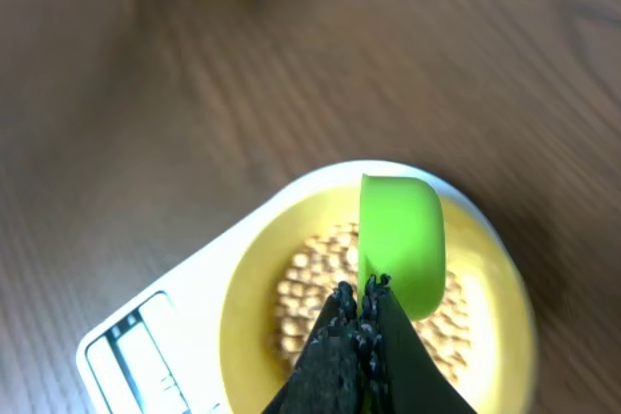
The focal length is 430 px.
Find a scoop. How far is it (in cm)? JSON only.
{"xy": [400, 229], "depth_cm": 11.3}
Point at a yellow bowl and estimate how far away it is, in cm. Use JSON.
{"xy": [499, 380], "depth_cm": 16.4}
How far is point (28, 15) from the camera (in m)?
0.337
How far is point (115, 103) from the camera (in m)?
0.304
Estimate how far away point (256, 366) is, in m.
0.179
